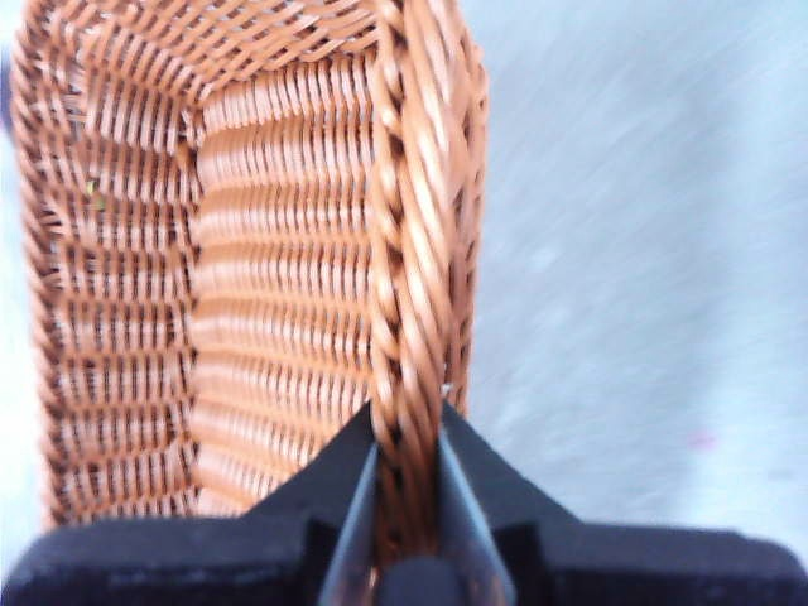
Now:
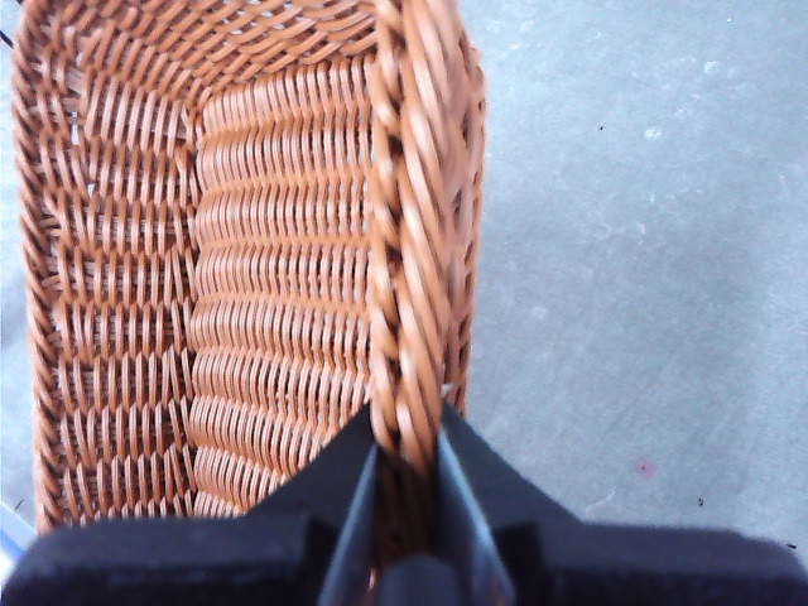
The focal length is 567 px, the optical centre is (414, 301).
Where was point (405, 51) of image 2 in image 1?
moved
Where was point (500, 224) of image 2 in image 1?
hidden
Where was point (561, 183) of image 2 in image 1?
[549, 71]
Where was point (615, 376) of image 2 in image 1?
[656, 326]
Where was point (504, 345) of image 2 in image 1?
[508, 307]
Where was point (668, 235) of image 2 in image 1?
[704, 118]
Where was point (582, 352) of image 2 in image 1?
[610, 301]
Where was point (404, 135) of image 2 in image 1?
moved
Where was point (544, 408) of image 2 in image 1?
[571, 381]
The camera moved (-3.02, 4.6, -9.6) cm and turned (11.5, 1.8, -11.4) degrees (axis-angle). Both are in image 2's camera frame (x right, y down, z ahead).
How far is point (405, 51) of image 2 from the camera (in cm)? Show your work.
In image 1: it moved, so can't triangulate
Depth by eye ≈ 11.4 cm
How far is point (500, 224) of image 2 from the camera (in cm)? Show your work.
In image 1: hidden, so can't triangulate
Depth by eye ≈ 45.7 cm
